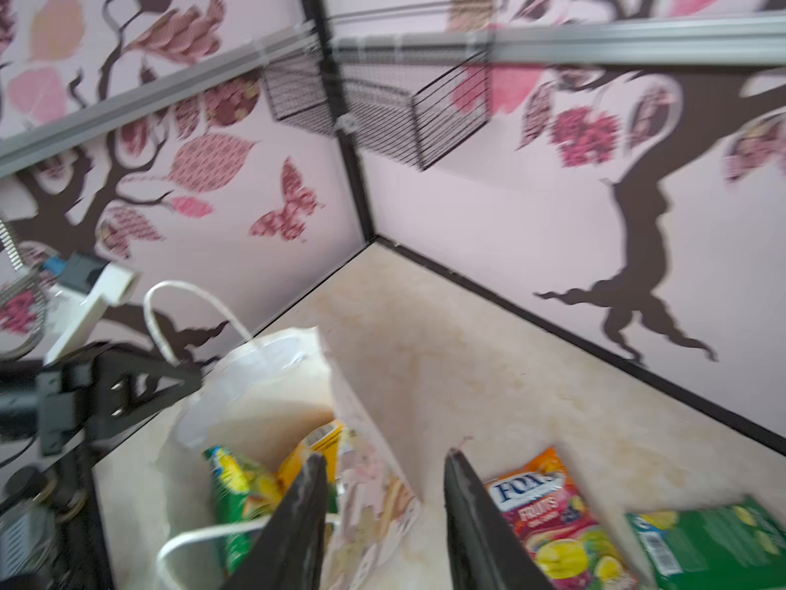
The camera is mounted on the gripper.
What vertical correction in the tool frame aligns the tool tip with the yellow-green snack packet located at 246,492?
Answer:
Shift 186 millimetres down.
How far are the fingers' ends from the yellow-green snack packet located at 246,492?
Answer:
It's 249 millimetres.
